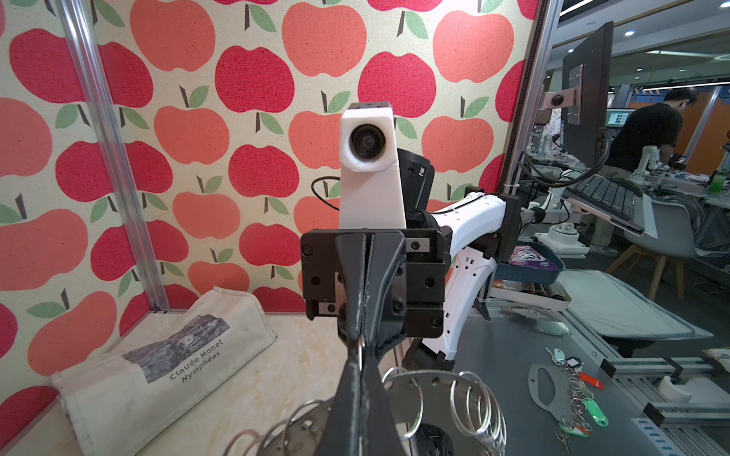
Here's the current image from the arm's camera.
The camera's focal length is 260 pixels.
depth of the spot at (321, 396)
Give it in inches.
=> The spot at (321, 396) sits about 21.5 in away.
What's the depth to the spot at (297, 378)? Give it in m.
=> 0.582 m or so.
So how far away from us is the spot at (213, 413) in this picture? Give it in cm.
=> I'd say 50.9 cm.
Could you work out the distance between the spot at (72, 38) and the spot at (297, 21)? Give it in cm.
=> 49.2 cm
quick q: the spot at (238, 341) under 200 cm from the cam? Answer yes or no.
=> yes
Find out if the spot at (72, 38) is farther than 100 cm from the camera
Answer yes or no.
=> no
